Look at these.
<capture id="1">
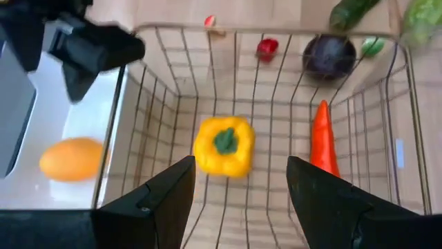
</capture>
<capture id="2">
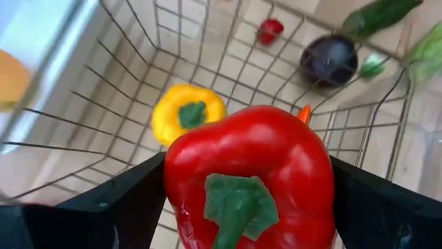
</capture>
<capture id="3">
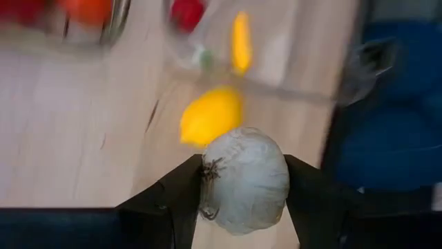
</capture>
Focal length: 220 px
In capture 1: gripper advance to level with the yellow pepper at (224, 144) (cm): 13.0
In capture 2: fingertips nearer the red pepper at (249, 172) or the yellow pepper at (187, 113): red pepper
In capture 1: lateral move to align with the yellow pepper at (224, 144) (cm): left by 0.9
